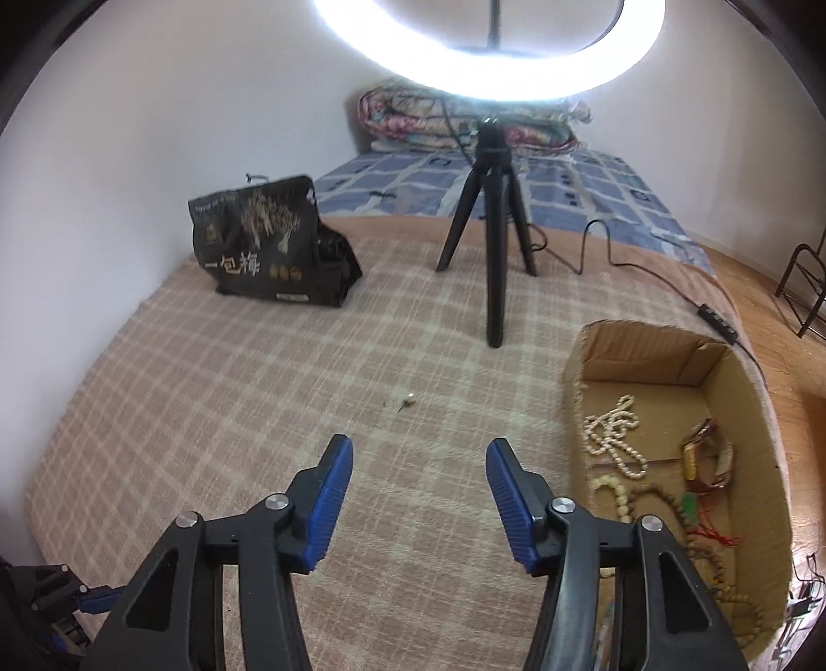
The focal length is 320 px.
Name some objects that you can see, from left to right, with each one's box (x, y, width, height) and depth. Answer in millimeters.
black snack bag: [189, 176, 173, 131], 313 mm
white pearl necklace: [584, 395, 63, 85], 198 mm
white pearl necklace: [591, 475, 41, 104], 179 mm

